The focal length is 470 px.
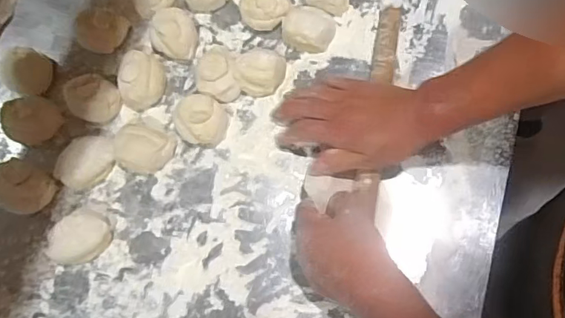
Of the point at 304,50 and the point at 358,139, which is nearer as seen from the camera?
the point at 358,139

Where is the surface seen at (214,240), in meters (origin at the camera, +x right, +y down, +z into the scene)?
(-0.067, 0.083, 0.491)

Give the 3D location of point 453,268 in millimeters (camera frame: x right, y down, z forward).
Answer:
(174, 111, 457)

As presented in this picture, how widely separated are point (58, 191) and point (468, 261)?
42.4 centimetres

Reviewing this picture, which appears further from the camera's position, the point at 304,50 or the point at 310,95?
the point at 304,50

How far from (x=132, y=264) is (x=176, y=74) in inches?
8.29

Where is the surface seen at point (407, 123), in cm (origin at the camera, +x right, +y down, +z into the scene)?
(11.5, -3.2, 41.6)

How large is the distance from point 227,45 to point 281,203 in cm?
19.7

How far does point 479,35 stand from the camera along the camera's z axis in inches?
20.41

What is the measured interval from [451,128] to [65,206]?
392 millimetres

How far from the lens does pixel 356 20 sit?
21.51 inches

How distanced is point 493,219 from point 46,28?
1.760 ft

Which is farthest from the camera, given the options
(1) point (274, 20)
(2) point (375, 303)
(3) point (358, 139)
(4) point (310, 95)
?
(1) point (274, 20)

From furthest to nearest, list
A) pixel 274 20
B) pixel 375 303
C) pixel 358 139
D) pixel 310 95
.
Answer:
pixel 274 20 → pixel 310 95 → pixel 358 139 → pixel 375 303

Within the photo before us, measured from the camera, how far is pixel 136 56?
51.6 centimetres

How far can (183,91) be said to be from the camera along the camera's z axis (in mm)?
541

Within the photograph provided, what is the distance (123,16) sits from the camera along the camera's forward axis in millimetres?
559

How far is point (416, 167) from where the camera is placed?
489 millimetres

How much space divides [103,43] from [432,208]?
1.305 feet

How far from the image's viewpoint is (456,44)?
0.519 m

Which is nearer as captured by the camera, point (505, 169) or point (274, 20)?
point (505, 169)

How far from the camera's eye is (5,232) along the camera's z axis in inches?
19.96

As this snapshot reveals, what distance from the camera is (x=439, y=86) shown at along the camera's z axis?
16.08 inches
